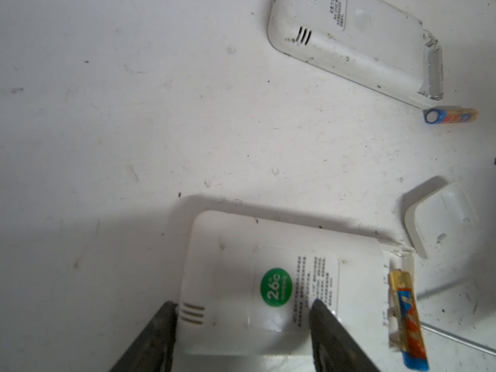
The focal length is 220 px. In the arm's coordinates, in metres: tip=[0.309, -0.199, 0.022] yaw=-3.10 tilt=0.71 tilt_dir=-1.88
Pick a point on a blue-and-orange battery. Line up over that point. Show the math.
Blue-and-orange battery: pixel (443, 114)
Where the gripper would land: (239, 311)
Offset right in the picture ≈ 0.146 m
Offset up in the picture ≈ 0.104 m
Picture right, in the arm's axes = (cos(yaw), sin(yaw)) = (cos(-3.10), sin(-3.10)) = (-0.999, -0.042)
Picture up, in the arm's axes = (-sin(yaw), cos(yaw)) = (0.042, -0.999)
Move = offset right × picture right + offset up × picture up = 0.146 × (-0.999, -0.042) + 0.104 × (0.042, -0.999) = (-0.141, -0.110) m
Goal = tip + move = (0.309, -0.199) + (-0.141, -0.110) = (0.168, -0.309) m
Distance to move = √((-0.141)² + (-0.110)²) = 0.179 m
Already lined up (within 0.02 m)? 0.179 ≥ 0.02, so no
